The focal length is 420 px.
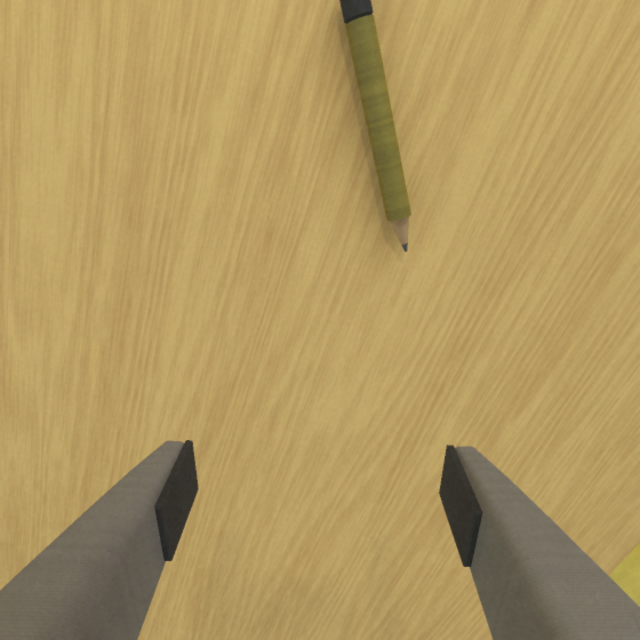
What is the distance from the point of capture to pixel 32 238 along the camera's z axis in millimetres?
174

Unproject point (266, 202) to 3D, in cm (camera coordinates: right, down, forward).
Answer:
(-2.1, -4.7, 16.9)

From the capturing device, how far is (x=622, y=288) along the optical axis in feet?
0.61

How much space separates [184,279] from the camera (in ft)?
0.60

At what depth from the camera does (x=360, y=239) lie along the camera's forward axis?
0.17 metres

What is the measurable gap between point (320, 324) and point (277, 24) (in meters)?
0.12

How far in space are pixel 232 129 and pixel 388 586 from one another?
0.28 m

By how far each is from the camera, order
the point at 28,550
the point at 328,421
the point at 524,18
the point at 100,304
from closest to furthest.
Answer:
the point at 524,18
the point at 100,304
the point at 328,421
the point at 28,550

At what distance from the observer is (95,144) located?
0.16 metres

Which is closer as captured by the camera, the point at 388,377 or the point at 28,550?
the point at 388,377

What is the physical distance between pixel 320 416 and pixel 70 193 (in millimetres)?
148

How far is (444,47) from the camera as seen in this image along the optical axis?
0.482 ft

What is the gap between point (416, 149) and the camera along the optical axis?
0.16 m

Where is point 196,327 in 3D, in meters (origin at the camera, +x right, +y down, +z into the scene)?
(-0.057, 0.003, 0.192)

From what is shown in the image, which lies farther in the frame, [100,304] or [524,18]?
[100,304]

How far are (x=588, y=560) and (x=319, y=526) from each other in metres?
0.20

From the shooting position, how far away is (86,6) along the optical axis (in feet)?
0.46
